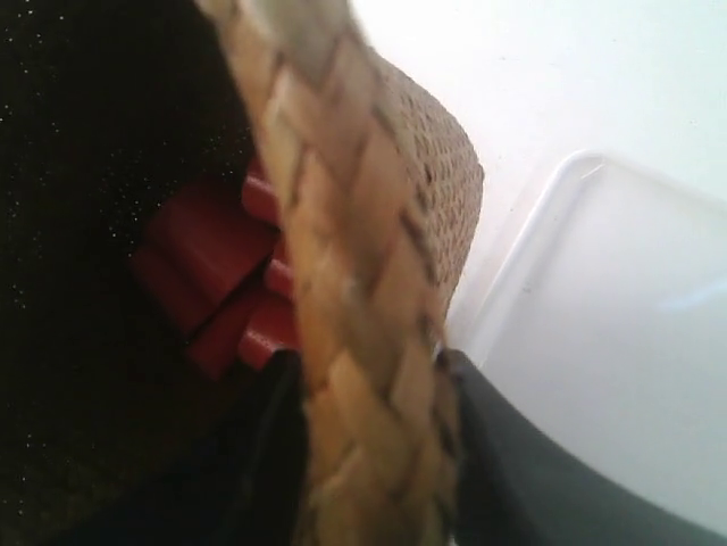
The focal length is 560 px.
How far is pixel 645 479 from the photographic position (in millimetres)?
317

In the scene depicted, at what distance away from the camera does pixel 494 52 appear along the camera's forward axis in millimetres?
407

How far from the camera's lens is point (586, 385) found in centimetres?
33.5

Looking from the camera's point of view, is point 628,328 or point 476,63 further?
point 476,63

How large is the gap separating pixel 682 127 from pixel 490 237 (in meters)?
0.15

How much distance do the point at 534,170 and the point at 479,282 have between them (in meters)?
0.09

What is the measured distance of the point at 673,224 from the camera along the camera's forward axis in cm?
36.1

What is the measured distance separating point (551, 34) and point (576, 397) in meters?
0.25

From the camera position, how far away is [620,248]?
14.11 inches

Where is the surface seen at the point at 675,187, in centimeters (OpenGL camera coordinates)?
(20.4, 4.0, -36.8)

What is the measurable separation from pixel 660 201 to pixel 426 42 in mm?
196

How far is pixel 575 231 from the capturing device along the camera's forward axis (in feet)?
1.19

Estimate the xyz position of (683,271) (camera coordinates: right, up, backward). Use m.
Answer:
(0.200, -0.014, -0.352)

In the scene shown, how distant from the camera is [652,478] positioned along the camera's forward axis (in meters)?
0.32

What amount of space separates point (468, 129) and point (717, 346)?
0.20 metres

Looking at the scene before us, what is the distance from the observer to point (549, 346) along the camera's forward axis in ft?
1.12

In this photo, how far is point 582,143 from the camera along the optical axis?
38.1cm

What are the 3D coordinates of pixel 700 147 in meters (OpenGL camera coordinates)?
(0.225, 0.067, -0.376)

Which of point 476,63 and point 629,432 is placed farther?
point 476,63

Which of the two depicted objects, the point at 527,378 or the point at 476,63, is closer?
the point at 527,378

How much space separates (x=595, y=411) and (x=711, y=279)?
11.1 centimetres
